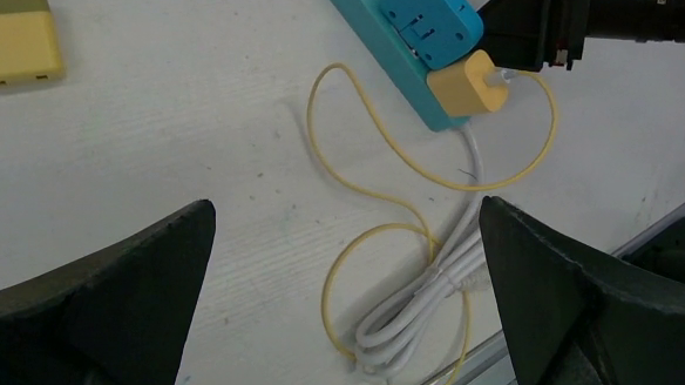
the yellow plug at (461, 89) range from camera = 31.9 centimeters
